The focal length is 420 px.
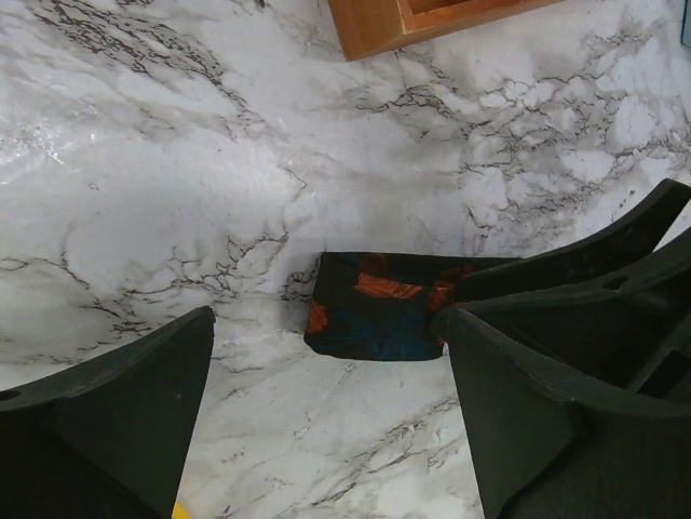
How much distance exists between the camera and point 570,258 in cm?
21.3

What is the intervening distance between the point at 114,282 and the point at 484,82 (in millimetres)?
240

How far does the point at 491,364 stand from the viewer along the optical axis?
10.4cm

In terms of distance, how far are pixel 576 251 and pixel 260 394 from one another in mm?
176

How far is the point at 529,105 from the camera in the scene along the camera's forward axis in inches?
11.59

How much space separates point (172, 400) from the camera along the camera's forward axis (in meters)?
0.11

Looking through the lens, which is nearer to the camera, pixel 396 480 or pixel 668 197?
pixel 668 197

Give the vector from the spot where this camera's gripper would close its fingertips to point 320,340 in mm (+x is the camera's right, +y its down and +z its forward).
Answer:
(-7, 18, 58)

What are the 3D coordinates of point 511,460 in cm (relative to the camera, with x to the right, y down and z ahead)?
(3.6, 4.3, 9.3)

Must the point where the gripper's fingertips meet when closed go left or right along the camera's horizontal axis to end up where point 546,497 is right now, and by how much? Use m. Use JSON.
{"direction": "right", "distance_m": 0.043}

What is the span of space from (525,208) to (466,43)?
0.12 meters

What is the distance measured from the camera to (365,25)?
0.631 feet

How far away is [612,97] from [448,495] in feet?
1.12

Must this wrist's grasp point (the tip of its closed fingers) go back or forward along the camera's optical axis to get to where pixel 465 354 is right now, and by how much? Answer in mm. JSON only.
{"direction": "back", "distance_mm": 22}

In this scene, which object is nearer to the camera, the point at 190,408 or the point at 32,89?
the point at 190,408

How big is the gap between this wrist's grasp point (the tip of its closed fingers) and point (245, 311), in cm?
7.4

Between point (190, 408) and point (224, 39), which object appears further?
point (224, 39)

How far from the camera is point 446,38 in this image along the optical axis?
0.25 meters

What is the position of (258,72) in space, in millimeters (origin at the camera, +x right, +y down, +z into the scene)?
(-42, -88, 194)

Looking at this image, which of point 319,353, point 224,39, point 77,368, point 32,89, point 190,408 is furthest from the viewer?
point 319,353

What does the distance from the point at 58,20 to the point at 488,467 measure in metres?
0.21

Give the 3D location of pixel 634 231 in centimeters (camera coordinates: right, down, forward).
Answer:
(13.5, -1.6, 19.8)

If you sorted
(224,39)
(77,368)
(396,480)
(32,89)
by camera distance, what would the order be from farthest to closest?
(396,480)
(224,39)
(32,89)
(77,368)

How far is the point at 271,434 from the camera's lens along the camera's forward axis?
8.88 inches

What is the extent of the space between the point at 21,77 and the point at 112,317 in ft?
0.31

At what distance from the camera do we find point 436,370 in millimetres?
284

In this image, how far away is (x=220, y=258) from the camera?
19.8cm
